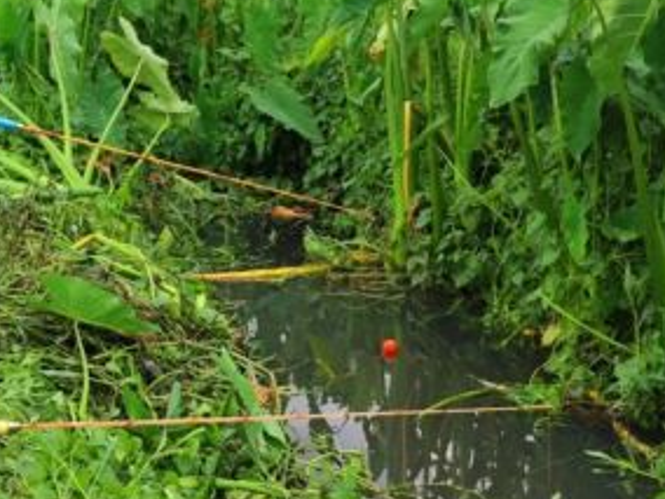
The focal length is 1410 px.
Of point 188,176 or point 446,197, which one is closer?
point 446,197

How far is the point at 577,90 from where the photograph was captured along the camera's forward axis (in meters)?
3.80

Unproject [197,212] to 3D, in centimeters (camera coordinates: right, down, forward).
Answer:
(-58, -16, 605)

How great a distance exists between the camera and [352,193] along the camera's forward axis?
226 inches

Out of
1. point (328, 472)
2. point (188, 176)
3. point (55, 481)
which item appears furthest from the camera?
point (188, 176)

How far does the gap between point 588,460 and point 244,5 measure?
10.9ft

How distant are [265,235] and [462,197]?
1412mm

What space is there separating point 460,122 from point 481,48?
25 centimetres

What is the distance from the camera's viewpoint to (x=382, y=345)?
459 centimetres

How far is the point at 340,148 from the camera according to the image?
19.6 feet

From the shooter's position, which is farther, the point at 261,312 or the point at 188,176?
the point at 188,176

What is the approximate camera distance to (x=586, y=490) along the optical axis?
3611mm

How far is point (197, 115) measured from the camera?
19.5ft

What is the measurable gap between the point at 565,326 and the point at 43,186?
1901 millimetres

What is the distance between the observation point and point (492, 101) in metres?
3.55

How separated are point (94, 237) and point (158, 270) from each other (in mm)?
312

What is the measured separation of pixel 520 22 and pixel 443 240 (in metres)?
1.55

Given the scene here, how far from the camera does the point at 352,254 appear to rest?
5.29 metres

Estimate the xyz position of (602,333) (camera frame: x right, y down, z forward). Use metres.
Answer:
(0.76, 0.24, 4.02)

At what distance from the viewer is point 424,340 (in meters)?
4.72

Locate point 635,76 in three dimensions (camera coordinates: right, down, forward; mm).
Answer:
(810, -465, 3831)

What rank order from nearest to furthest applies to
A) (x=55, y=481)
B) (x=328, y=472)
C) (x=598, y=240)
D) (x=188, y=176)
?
1. (x=55, y=481)
2. (x=328, y=472)
3. (x=598, y=240)
4. (x=188, y=176)
